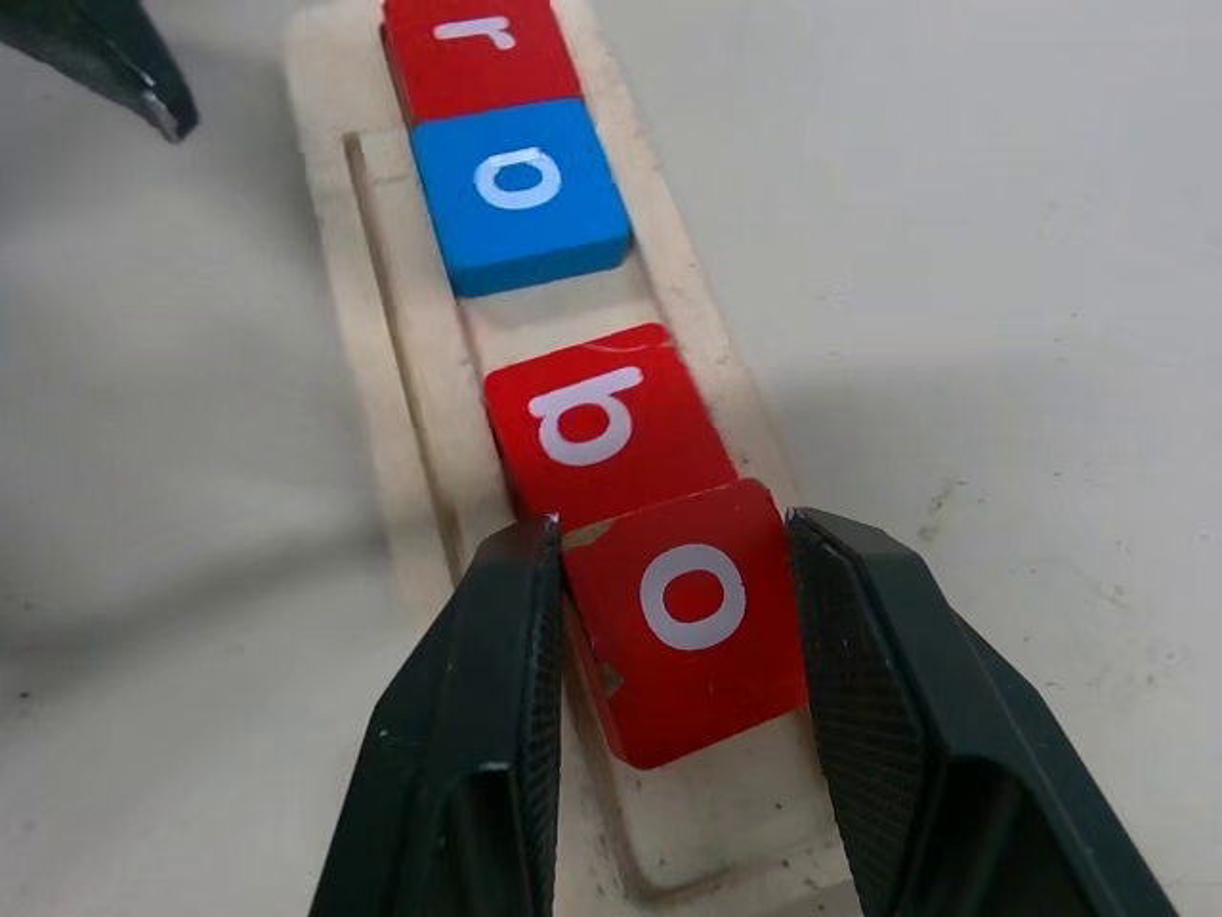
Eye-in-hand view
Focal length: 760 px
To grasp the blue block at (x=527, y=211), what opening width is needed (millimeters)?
31
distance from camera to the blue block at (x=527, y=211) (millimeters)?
125
